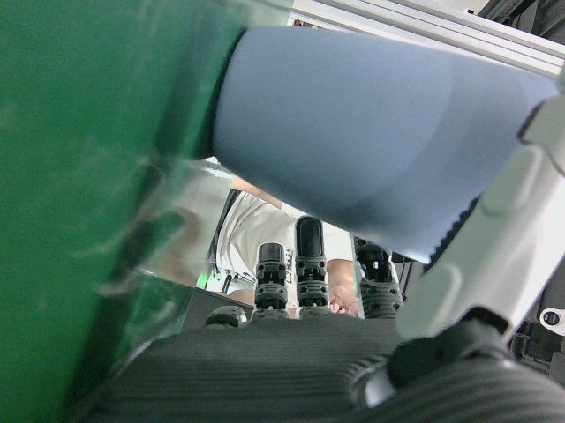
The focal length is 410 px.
**Question:** If I'm looking through this camera, how far away is the spot at <500, 259> in cm?
**Answer:** 7.5 centimeters.

**Question:** What is the distance between the camera and the spot at <2, 40> in cm?
**Answer:** 4.4 centimeters.

**Question:** Please report how much more distance separates the camera from the spot at <202, 99> than from the spot at <360, 398>. [cm]
**Answer:** 4.7 centimeters.

